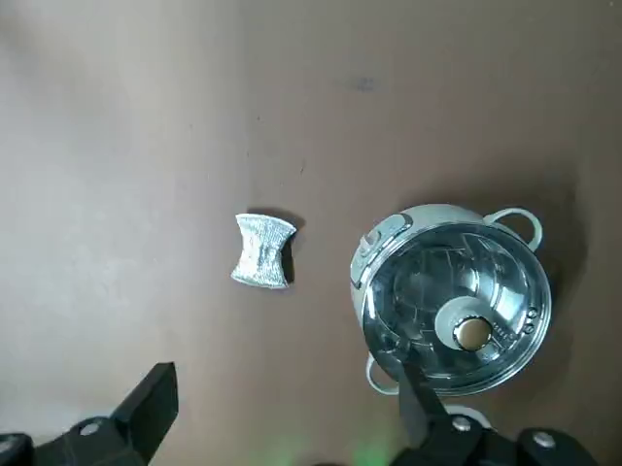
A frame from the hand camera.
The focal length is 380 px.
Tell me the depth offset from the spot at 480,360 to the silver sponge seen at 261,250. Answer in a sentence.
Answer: Subtracting the depth of the spot at 480,360 from that of the silver sponge seen at 261,250 gives 8.4 cm.
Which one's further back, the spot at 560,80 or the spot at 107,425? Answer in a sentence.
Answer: Between the spot at 107,425 and the spot at 560,80, the one that lies farther from the camera is the spot at 560,80.
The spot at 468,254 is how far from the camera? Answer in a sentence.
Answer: The camera is separated from the spot at 468,254 by 55.5 cm.
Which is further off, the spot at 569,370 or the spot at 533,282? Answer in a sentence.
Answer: Between the spot at 569,370 and the spot at 533,282, the greater distance from the camera belongs to the spot at 569,370.
